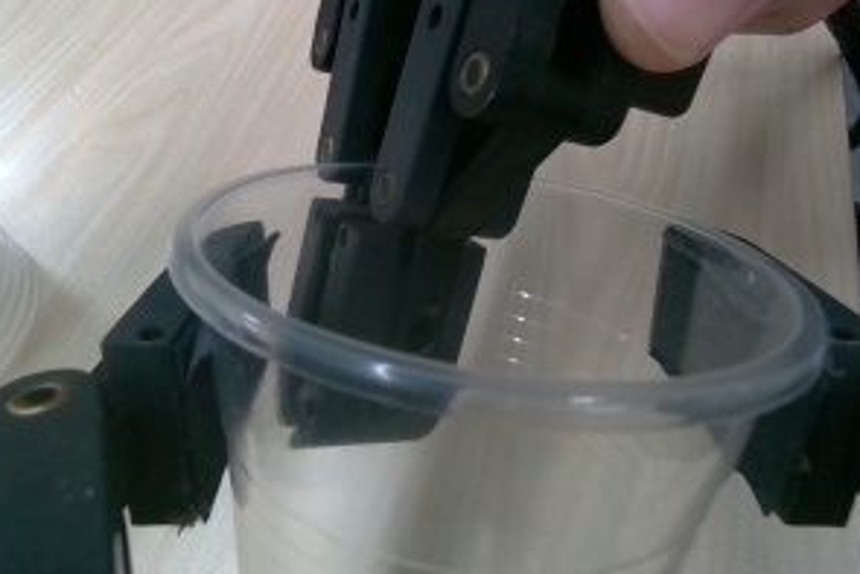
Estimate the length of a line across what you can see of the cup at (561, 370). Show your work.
Actual size ≈ 6.4 cm
Edges: (217, 370), (817, 370)
Size in the image = 817 − 217 = 600 px
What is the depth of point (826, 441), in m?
0.07
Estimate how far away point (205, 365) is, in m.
0.07
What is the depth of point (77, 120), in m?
0.25
